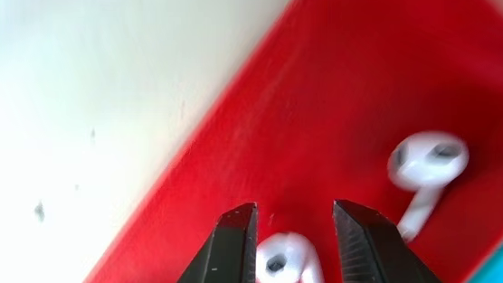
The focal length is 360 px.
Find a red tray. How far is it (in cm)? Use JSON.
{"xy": [387, 36], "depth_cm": 10.5}
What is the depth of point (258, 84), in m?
0.11
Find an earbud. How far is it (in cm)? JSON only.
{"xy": [427, 160], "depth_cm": 10.3}
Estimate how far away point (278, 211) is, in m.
0.12
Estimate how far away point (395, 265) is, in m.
0.07
